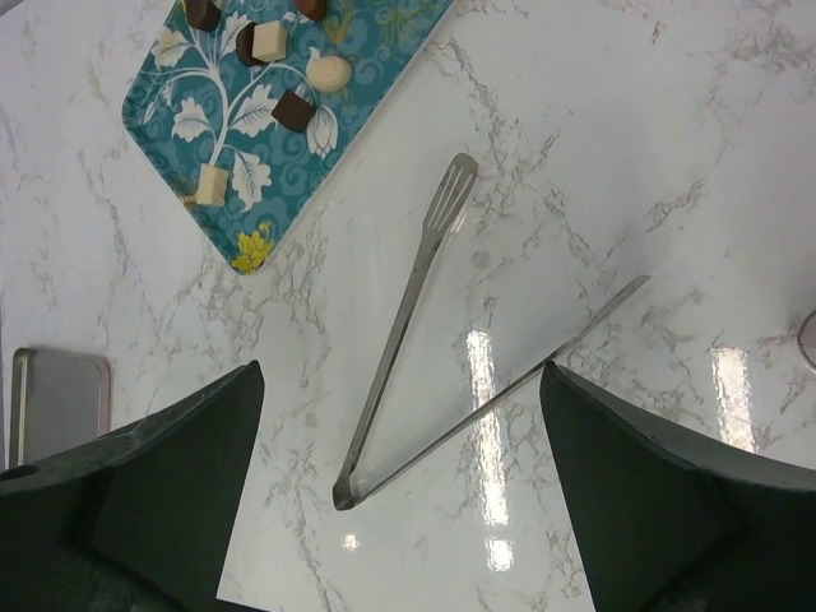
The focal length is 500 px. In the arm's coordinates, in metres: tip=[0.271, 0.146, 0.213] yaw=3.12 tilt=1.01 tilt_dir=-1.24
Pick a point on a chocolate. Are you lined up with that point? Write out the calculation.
Chocolate: pixel (293, 111)
Going straight down, the gripper lands at: (548, 351)
Error right in the picture ≈ -0.191 m
Error up in the picture ≈ 0.191 m
Picture right, in the arm's axes = (cos(yaw), sin(yaw)) = (cos(3.12), sin(3.12)) = (-1.000, 0.022)
Picture up, in the arm's axes = (-sin(yaw), cos(yaw)) = (-0.022, -1.000)
Move = error right · picture right + error up · picture up = -0.191 · (-1.000, 0.022) + 0.191 · (-0.022, -1.000) = (0.187, -0.195) m
Goal = tip + move = (0.271, 0.146) + (0.187, -0.195) = (0.458, -0.049) m
Length of the move = √(0.187² + (-0.195)²) = 0.270 m
Lined up (within 0.02 m)? 0.270 ≥ 0.02, so no
